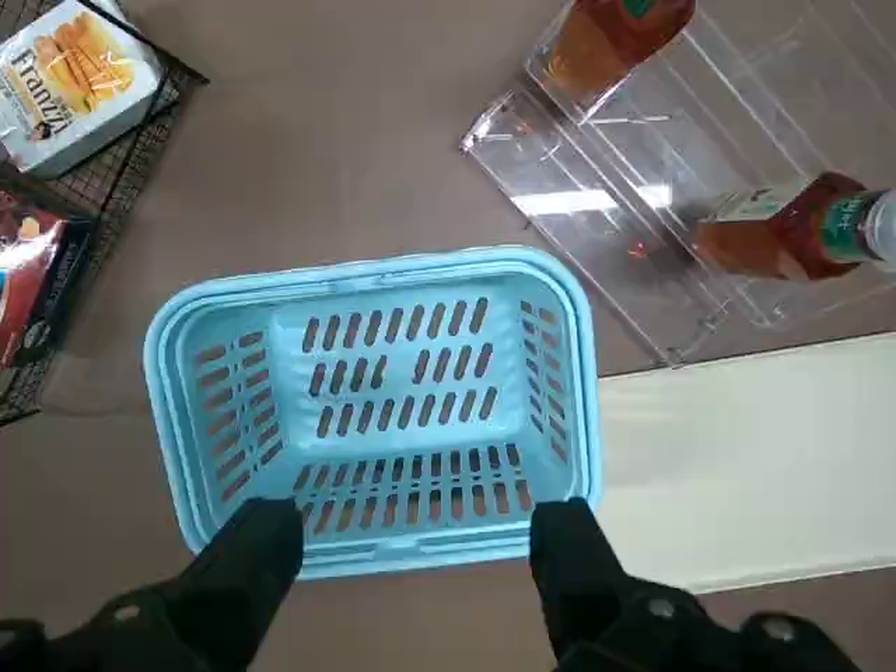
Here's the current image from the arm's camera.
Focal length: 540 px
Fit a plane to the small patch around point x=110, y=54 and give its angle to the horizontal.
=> 4°
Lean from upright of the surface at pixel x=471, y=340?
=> 89°
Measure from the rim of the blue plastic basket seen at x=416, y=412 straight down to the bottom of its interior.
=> 0.18m
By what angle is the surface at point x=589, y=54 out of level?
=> 88°
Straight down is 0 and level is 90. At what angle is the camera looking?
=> 9°
